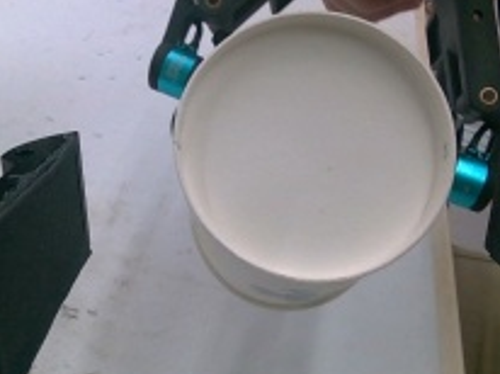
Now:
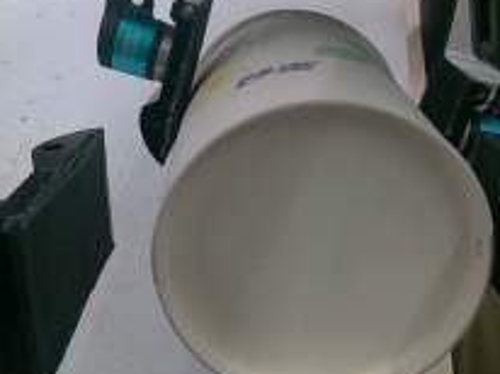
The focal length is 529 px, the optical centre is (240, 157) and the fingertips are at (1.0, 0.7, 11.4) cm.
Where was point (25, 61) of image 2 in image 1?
[68, 119]
